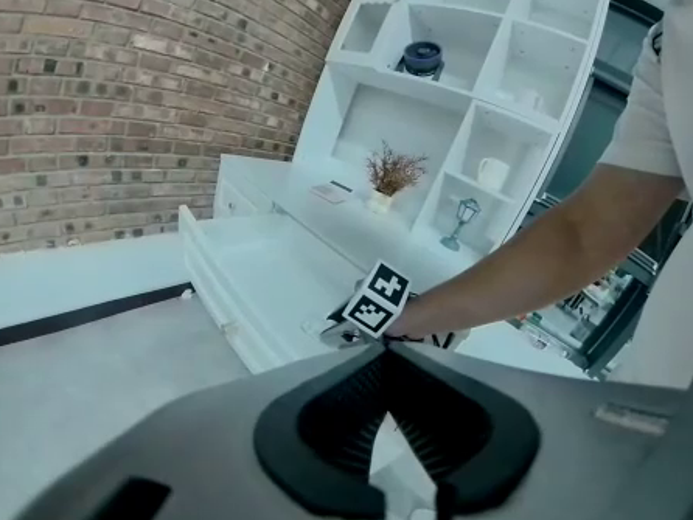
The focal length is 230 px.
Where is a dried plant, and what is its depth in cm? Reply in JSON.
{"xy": [392, 171], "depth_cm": 81.0}
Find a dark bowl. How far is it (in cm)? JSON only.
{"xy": [418, 58], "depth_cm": 78.2}
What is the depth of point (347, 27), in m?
0.855
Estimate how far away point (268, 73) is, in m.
0.876
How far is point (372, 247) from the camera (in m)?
0.626
